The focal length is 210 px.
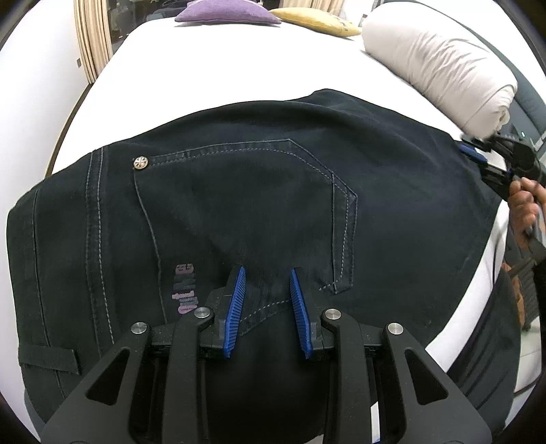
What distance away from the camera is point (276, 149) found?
0.168m

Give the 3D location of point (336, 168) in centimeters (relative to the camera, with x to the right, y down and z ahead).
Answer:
(6.2, -4.8, 17.9)

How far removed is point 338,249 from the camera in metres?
0.151

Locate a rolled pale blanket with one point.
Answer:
[440,65]

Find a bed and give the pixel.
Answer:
[212, 68]

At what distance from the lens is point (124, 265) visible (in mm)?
112

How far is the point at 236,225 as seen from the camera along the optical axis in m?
0.140

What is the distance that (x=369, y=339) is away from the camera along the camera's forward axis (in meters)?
0.066

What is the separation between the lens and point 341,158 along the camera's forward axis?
185 millimetres

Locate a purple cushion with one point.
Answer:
(225, 12)

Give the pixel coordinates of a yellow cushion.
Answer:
(317, 22)

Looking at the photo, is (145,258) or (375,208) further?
(375,208)

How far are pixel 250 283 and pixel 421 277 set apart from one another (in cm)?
14.9

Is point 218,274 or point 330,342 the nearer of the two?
point 330,342

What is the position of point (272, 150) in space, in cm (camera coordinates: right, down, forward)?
(0.3, -5.8, 16.6)

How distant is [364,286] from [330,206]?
0.068 m

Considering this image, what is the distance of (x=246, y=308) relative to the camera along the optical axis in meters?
0.117

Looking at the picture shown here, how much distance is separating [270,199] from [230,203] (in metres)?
0.029

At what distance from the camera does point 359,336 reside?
0.063m

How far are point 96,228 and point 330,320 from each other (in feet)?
0.504
